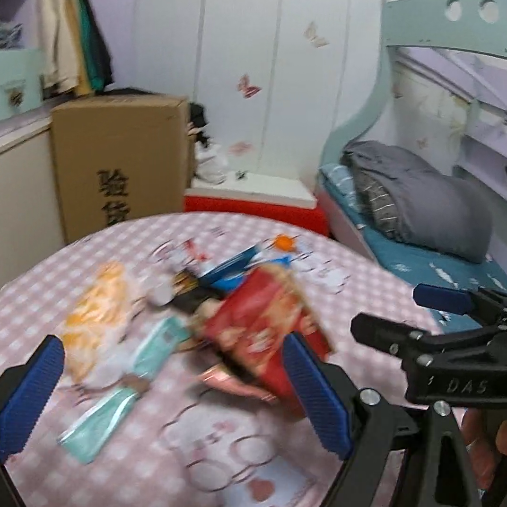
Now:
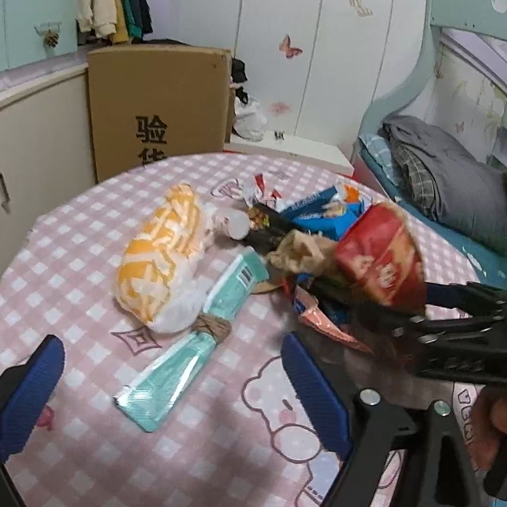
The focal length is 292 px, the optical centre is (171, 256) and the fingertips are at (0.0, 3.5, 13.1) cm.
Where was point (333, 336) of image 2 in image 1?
[232, 391]
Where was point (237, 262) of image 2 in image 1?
[159, 327]
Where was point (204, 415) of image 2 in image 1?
[128, 452]
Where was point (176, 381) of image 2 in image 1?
[106, 425]
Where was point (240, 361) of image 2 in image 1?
[160, 408]
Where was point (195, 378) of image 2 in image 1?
[121, 422]
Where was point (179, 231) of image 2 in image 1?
[107, 305]
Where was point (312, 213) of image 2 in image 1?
[235, 273]
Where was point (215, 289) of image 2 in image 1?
[138, 351]
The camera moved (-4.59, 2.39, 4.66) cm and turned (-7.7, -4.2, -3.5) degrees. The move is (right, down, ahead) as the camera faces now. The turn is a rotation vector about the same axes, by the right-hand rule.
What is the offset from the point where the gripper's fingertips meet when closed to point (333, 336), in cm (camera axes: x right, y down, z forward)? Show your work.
Same point in image 1: (232, 391)
Lens distortion: too large to triangulate
Depth ≈ 15.4 cm
Right of the camera ≈ 9.9 cm
Down from the camera ≈ 4.9 cm
Offset = (right, down, depth) - fingertips = (9.9, 4.9, 15.4) - (0.0, 3.5, 13.1) = (9.9, 1.4, 2.3) cm
Would closing now pinch that exact spot? no
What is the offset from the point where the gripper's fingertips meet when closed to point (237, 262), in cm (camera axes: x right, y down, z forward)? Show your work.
Same point in image 1: (159, 327)
Lens distortion: small
Corrected for the turn = (159, 327) rotated by (7.7, 4.2, 3.5) degrees = (177, 286)
Parallax in x = 177 - 237 = -60 px
Pixels from centre = 177 - 171 = 6 px
Depth = (focal length · move right - pixels from centre · move ahead) / parallax = (292 · (-4.59) - 6 · 4.66) / (-60) = (-1340.28 - 27.96) / (-60) = -1368.24 / (-60) = 22.8 cm
Right of the camera = (x - centre x) · depth / focal length = (237 - 171) · 22.8 / 292 = 5.2 cm
Down from the camera = (y - centre y) · depth / focal length = (262 - 256) · 22.8 / 292 = 0.5 cm
Offset = (right, down, depth) - fingertips = (5.2, 0.5, 22.8) - (0.0, 3.5, 13.1) = (5.2, -3.0, 9.7) cm
Would closing now pinch that exact spot? no
